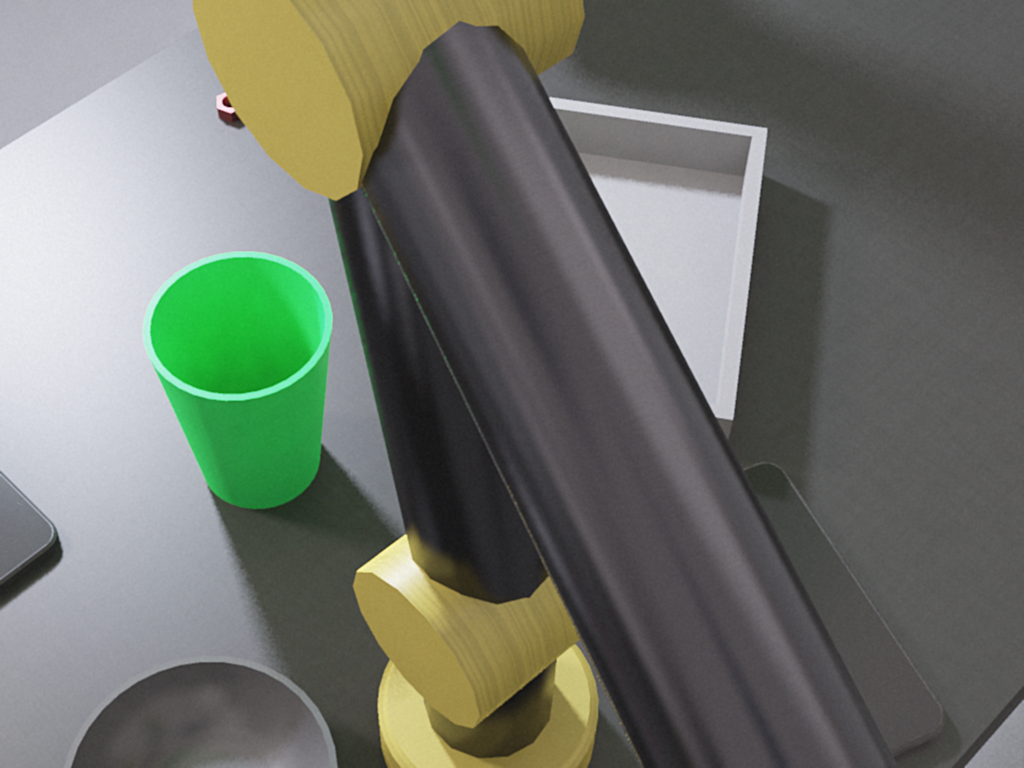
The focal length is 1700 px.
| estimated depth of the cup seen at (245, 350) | 84cm |
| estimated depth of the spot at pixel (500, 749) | 72cm |
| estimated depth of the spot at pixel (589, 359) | 42cm |
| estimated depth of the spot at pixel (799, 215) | 96cm |
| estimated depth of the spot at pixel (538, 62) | 48cm |
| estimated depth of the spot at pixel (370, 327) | 54cm |
